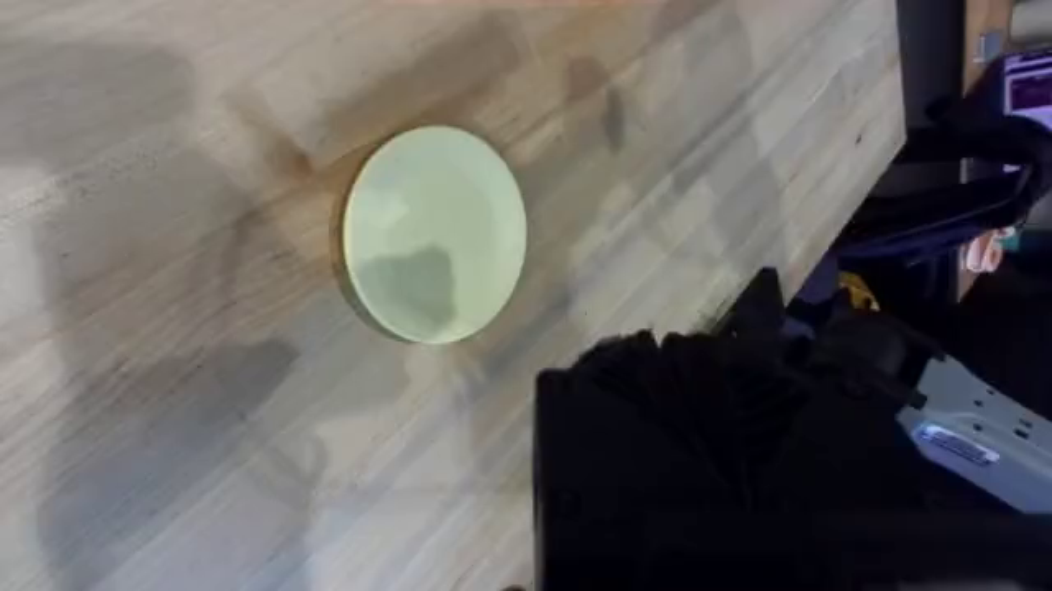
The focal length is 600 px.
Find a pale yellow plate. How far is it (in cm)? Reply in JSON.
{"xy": [436, 214], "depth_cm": 31.7}
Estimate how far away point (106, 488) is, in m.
0.23
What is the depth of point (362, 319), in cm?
30.1
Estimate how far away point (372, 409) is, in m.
0.31
